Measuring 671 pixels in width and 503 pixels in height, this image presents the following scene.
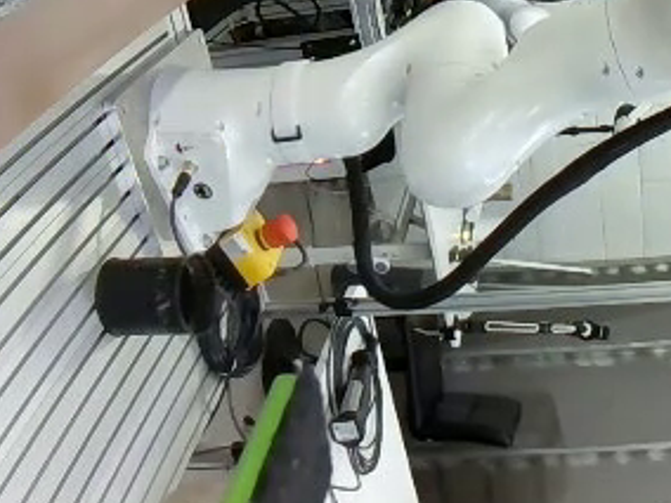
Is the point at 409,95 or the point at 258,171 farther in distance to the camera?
the point at 258,171

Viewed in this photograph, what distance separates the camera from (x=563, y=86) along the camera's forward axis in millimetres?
772

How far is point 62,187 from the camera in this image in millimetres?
809

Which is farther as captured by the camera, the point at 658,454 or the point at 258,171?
the point at 658,454

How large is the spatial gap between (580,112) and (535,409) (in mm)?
2756

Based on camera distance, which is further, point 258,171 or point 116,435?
point 258,171

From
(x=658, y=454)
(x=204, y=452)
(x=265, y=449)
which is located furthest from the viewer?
(x=658, y=454)

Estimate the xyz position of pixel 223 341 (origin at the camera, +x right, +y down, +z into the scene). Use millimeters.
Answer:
(-143, 114, 1079)

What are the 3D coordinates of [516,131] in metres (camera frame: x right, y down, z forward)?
(0.174, -0.116, 0.811)

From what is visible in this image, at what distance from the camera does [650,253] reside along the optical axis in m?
3.864

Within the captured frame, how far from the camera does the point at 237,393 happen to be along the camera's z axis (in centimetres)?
113.5

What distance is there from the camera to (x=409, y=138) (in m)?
0.862

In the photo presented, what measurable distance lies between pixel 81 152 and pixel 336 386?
530mm

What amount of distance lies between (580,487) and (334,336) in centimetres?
218.8

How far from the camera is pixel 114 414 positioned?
2.877 ft

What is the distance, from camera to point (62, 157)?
2.656 ft

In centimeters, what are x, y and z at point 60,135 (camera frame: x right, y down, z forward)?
(-27.1, -10.7, 80.6)

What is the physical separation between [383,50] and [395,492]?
0.907m

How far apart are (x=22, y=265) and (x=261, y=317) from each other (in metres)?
0.485

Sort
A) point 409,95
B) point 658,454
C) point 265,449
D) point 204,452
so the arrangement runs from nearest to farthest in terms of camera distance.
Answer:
1. point 265,449
2. point 409,95
3. point 204,452
4. point 658,454

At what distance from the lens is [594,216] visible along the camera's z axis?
3.833 m

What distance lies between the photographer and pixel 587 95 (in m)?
0.770

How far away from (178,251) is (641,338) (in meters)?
2.968
